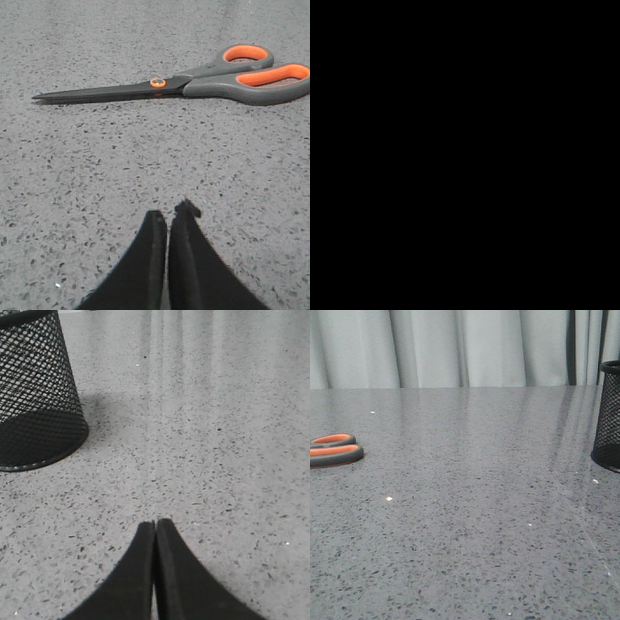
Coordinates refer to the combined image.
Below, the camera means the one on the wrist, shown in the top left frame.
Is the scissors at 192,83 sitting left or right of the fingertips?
I'd say right.

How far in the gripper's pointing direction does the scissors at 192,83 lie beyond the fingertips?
About 15.6 centimeters, forward only.

